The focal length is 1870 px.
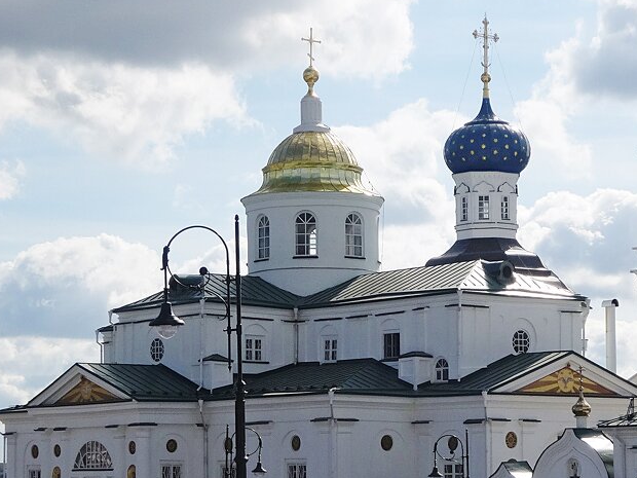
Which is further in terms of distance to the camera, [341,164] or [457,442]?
[341,164]

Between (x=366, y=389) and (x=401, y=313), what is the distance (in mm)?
4316

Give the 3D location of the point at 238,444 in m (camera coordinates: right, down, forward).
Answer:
(-1.18, 3.05, 27.79)

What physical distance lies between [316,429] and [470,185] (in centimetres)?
1229

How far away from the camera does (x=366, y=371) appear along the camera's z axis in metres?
57.6

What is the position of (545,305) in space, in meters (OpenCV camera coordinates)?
(7.19, 2.12, 59.19)

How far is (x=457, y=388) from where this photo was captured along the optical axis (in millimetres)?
55555

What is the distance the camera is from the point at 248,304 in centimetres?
6131

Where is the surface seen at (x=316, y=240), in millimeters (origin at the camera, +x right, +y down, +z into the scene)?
(-52, 36, 64534)

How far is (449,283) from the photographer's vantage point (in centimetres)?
5848

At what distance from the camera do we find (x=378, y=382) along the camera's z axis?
186 feet

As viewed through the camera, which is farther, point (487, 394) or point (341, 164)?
point (341, 164)

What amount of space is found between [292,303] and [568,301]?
943 centimetres

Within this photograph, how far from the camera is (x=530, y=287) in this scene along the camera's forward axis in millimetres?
59379

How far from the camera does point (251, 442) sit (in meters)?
56.8

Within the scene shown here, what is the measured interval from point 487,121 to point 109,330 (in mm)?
15380

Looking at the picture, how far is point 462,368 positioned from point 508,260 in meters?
5.26

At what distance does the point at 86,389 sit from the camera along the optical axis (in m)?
60.1

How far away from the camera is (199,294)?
61045 millimetres

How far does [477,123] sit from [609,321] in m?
8.16
